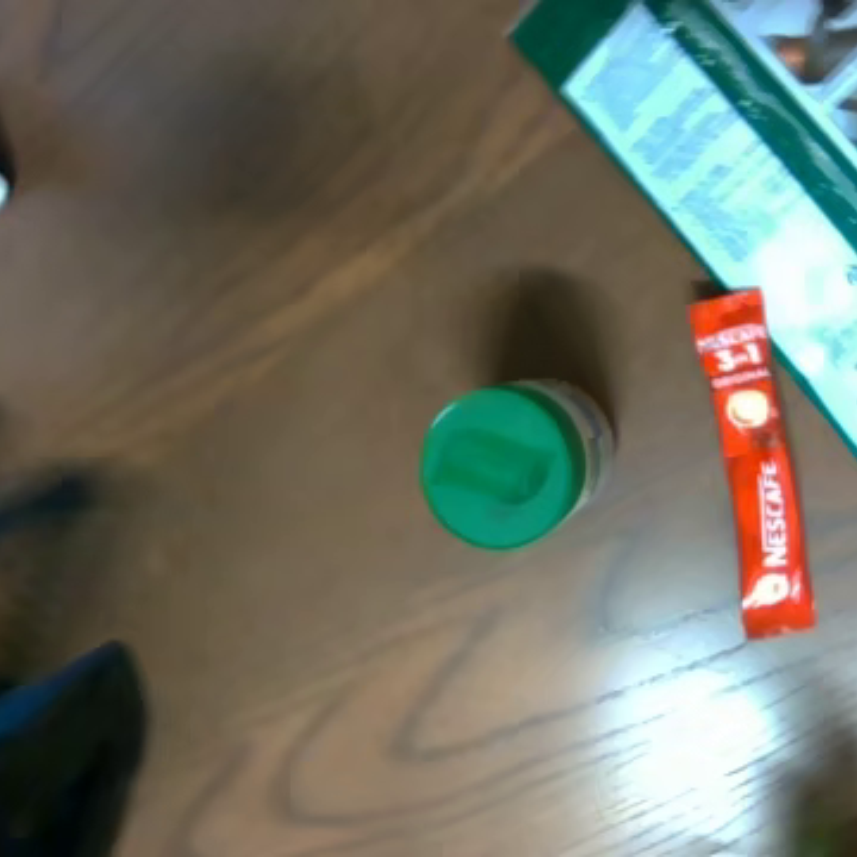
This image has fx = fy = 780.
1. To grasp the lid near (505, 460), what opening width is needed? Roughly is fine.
The width across the lid near (505, 460) works out to 7 cm.
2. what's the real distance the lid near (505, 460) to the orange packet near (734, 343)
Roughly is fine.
The vector from the lid near (505, 460) to the orange packet near (734, 343) has a length of 12 cm.
